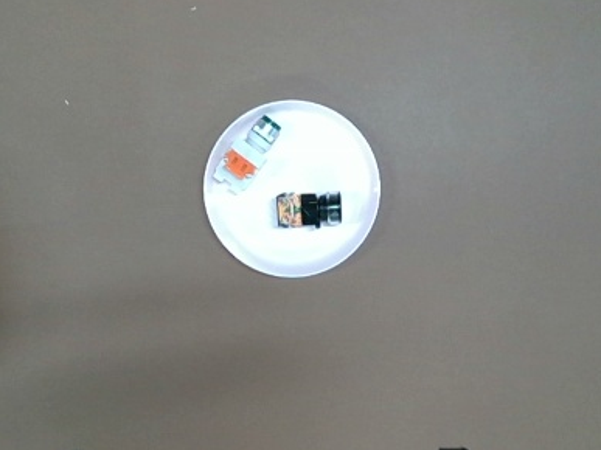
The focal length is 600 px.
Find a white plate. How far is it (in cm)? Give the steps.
Location: (319, 155)
Endpoints: (204, 189), (379, 189)
Span in the image = 379 - 204 = 175 px
Actual span: about 18.3 cm
Distance = focal length * actual span / span in the image = 600 * 18.3 / 175 = 62.7 cm
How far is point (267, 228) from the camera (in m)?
0.64
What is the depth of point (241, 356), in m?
0.66
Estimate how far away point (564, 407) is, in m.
0.66
